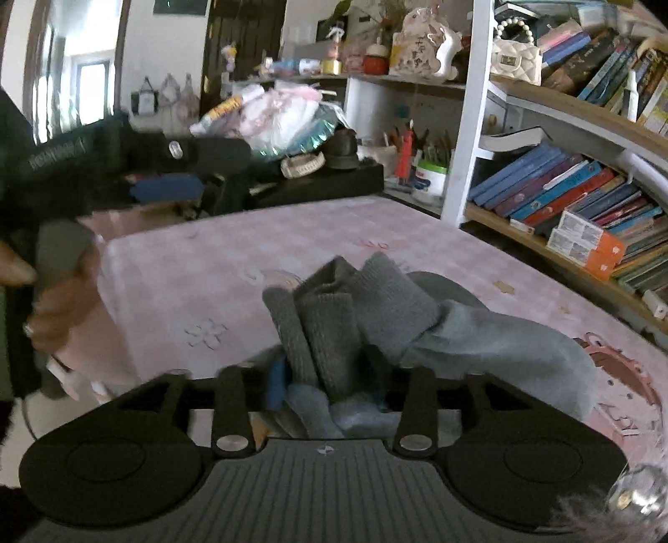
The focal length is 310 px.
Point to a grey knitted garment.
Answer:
(355,309)

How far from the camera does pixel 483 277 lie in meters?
0.405

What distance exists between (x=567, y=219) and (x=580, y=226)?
0.029m

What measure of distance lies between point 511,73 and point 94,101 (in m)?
3.021

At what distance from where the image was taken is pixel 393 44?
1.970ft

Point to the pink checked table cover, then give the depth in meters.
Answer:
(234,267), 0.350 meters

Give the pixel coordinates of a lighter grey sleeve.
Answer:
(513, 342)

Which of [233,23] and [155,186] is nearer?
[155,186]

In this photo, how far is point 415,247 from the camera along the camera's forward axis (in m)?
0.465

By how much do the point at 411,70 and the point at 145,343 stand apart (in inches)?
26.83

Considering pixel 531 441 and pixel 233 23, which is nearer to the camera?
pixel 531 441

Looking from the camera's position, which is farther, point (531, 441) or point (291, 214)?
point (291, 214)

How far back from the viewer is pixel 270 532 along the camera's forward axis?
0.112 feet

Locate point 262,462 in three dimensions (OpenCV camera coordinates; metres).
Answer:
(-0.011, 0.034, 0.050)

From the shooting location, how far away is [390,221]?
55.5 cm

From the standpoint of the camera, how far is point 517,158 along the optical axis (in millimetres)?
538

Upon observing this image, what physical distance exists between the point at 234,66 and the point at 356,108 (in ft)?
4.427

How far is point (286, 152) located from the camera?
613 millimetres

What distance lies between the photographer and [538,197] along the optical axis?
0.496 m

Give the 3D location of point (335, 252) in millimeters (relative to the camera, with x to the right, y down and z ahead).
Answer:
(17, -34, 416)
